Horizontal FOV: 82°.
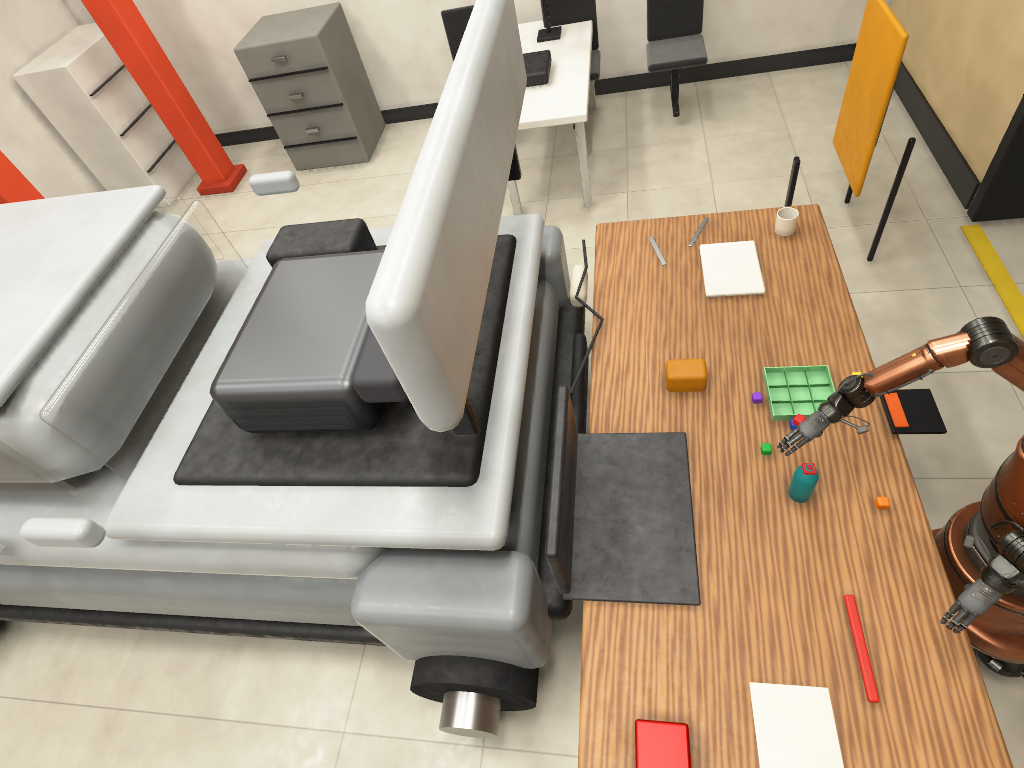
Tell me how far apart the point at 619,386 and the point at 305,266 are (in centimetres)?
129.4

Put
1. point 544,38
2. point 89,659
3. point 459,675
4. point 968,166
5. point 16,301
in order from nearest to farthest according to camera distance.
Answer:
point 459,675 → point 16,301 → point 89,659 → point 968,166 → point 544,38

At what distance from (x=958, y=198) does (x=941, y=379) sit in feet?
4.962

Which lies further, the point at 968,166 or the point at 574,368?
the point at 968,166

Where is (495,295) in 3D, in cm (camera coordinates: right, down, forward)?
(-6.5, -35.0, 232.6)

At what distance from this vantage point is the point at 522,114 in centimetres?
388.2

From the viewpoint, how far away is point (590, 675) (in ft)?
5.613

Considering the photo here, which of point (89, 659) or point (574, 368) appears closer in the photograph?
point (574, 368)

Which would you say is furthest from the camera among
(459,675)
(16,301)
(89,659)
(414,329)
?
(89,659)

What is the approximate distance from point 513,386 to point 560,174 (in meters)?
3.130

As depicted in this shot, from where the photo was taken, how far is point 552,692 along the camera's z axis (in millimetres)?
2393

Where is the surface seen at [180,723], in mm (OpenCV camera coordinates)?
(-1463, 1498, 2598)

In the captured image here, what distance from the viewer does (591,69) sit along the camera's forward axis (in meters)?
4.588

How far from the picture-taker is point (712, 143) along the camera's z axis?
454.9 centimetres

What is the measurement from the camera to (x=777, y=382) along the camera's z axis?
2203 mm

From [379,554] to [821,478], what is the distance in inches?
58.67

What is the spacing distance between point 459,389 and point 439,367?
12.0 centimetres

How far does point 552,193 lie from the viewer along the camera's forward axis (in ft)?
14.901

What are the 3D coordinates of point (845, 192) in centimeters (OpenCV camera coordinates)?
(221.7, -127.3, 391.5)

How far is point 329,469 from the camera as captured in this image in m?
1.951

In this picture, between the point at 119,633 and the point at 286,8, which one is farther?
the point at 286,8

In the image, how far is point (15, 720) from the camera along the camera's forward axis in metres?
2.750

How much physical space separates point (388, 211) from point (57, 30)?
135.67 inches
